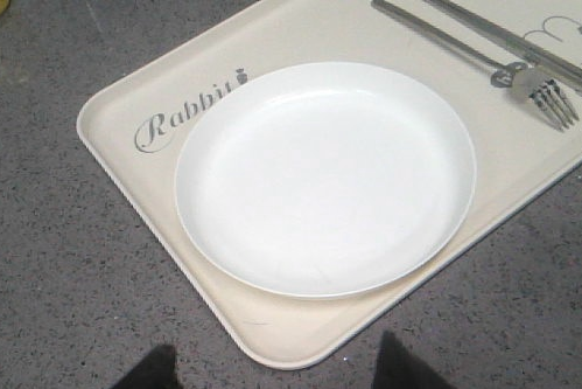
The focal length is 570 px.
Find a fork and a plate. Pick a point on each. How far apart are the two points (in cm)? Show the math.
Fork: pixel (530, 82), depth ≈ 37.6 cm
Plate: pixel (327, 175), depth ≈ 36.5 cm
Offset across the image ≈ 14.7 cm
Depth offset = 37.6 − 36.5 = 1.1 cm
Total distance = √(offset across the image² + depth offset²) = √(14.7² + 1.1²) = 14.7 cm
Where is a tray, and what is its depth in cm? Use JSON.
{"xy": [135, 123], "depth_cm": 41.6}
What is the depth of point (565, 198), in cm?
33.6
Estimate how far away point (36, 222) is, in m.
0.381
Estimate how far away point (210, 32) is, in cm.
44.5
